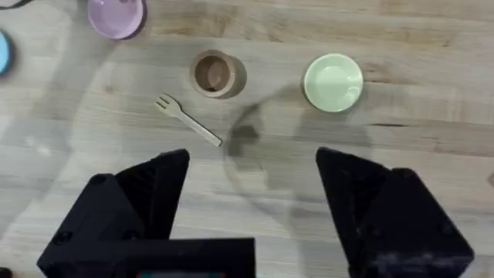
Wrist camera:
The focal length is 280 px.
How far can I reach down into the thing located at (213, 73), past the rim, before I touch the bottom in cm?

4.7 centimetres

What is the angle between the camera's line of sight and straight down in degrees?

7 degrees

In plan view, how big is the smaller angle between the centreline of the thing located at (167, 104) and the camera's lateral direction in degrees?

40 degrees

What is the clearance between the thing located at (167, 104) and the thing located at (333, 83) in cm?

13.6 centimetres

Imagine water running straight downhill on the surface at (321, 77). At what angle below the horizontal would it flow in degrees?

2 degrees

